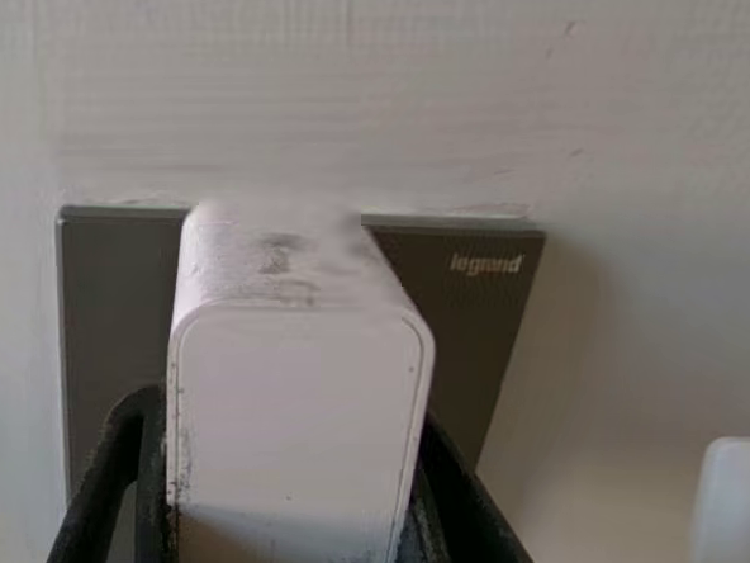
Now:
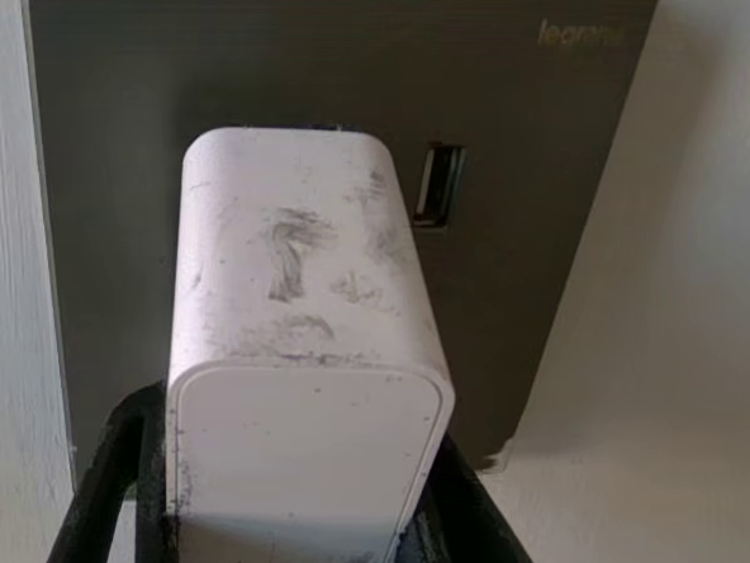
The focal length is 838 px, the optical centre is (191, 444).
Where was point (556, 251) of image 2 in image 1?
[474, 418]
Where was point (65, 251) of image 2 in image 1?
[76, 400]
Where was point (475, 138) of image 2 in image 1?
hidden
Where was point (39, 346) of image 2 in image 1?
[50, 467]
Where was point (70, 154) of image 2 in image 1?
[84, 330]
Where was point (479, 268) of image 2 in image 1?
hidden
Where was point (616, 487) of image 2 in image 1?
out of view
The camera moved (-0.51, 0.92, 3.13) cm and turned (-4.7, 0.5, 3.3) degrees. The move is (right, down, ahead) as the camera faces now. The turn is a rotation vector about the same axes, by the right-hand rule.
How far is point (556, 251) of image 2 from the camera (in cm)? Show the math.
Match in image 1: (474, 418)
Lens distortion: small
Corrected for the turn = (474, 418) rotated by (4.7, -0.5, -3.3) degrees = (464, 333)
Parallax in x = 464 - 556 = -92 px
Pixels from centre = 464 - 191 = 273 px
Depth = (focal length * move right - pixels from centre * move ahead) / parallax = (838 * (-0.51) - 273 * 3.13) / (-92) = (-427.38 - 854.49) / (-92) = -1281.87 / (-92) = 13.9 cm
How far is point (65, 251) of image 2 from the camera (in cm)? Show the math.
Match in image 1: (76, 400)
Lens distortion: small
Corrected for the turn = (76, 400) rotated by (4.7, -0.5, -3.3) degrees = (63, 338)
Parallax in y = 338 - 251 = 87 px
Pixels from centre = 338 - 444 = -106 px
Depth = (focal length * move down - pixels from centre * move ahead) / parallax = (838 * 0.92 - (-106) * 3.13) / 87 = (770.96 - (-331.78)) / 87 = 1102.74 / 87 = 12.7 cm
